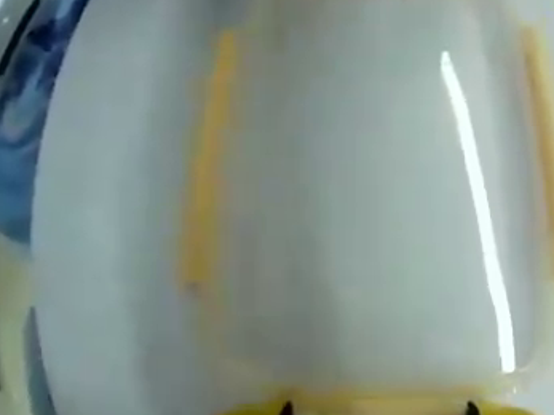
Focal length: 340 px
<question>Compare the box at <369, 174> with the surface at <162, 208>: which one is closer to the camera?</question>
<answer>the box at <369, 174></answer>
<question>Can you see whether the surface at <334, 88> or the surface at <470, 259> is farther from the camera?</question>
<answer>the surface at <334, 88></answer>
<question>Tell me the distance between the camera and the surface at <118, 379>. Measure in inches.</question>
<answer>5.8 inches</answer>
<question>For this image, is the surface at <374, 300> less than 9.8 inches away from the camera?</question>
<answer>yes</answer>
<question>the depth at the surface at <206, 162> (inches)?</question>
<answer>6.0 inches</answer>
